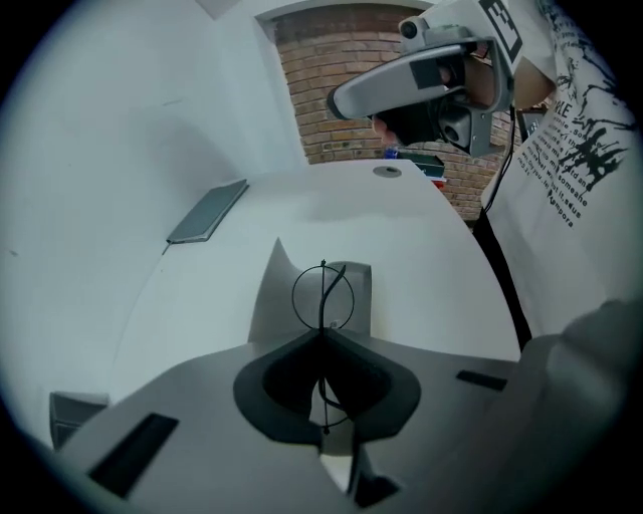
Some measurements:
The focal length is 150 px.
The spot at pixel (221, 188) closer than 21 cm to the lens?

no

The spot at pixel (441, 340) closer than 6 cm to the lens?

no

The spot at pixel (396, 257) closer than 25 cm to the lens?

yes

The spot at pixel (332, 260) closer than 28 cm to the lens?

yes

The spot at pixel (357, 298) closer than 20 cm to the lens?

yes

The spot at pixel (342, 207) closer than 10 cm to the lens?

no

